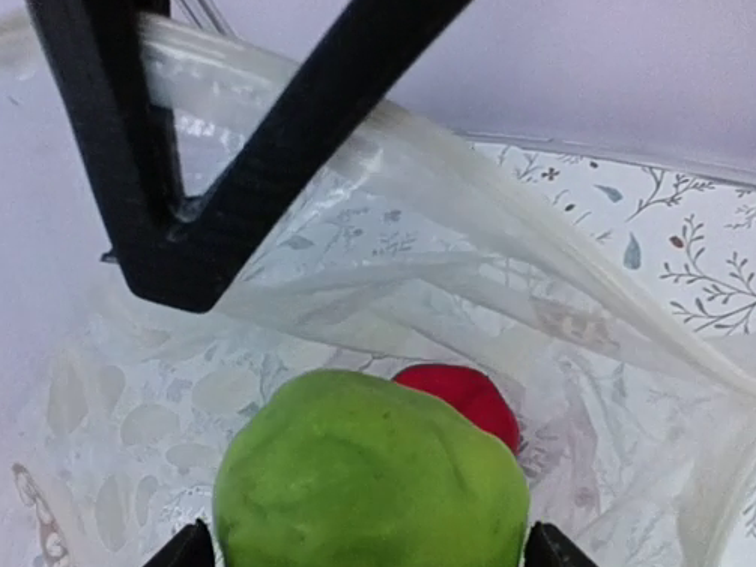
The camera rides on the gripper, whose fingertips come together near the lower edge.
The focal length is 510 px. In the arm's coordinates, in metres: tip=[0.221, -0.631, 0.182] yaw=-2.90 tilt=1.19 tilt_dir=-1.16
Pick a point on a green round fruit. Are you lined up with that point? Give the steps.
Green round fruit: at (373, 519)
Spot straight below the gripper: (370, 552)
Error right in the image: about 0.008 m
Error up in the image: about 0.001 m
Image right, in the arm's axes = (cos(yaw), sin(yaw)) = (cos(-2.90), sin(-2.90)) = (-0.971, -0.239)
Image up, in the arm's axes = (-sin(yaw), cos(yaw)) = (0.239, -0.971)
Move = error right * image right + error up * image up = 0.008 * (-0.971, -0.239) + 0.001 * (0.239, -0.971) = (-0.008, -0.003) m
Goal = tip + move = (0.221, -0.631) + (-0.008, -0.003) = (0.213, -0.634) m
Length of the move = sqrt((-0.008)^2 + (-0.003)^2) = 0.009 m
Lined up (within 0.02 m)? 0.009 < 0.02, so yes
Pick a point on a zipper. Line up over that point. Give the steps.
Zipper: at (644, 313)
Spot straight below the gripper: (370, 552)
Error right in the image: about 0.104 m
Error up in the image: about 0.141 m
Image right, in the arm's axes = (cos(yaw), sin(yaw)) = (cos(-2.90), sin(-2.90)) = (-0.971, -0.239)
Image up, in the arm's axes = (-sin(yaw), cos(yaw)) = (0.239, -0.971)
Move = error right * image right + error up * image up = 0.104 * (-0.971, -0.239) + 0.141 * (0.239, -0.971) = (-0.067, -0.162) m
Goal = tip + move = (0.221, -0.631) + (-0.067, -0.162) = (0.154, -0.793) m
Length of the move = sqrt((-0.067)^2 + (-0.162)^2) = 0.175 m
Lined up already (within 0.02 m)? 0.175 >= 0.02, so no
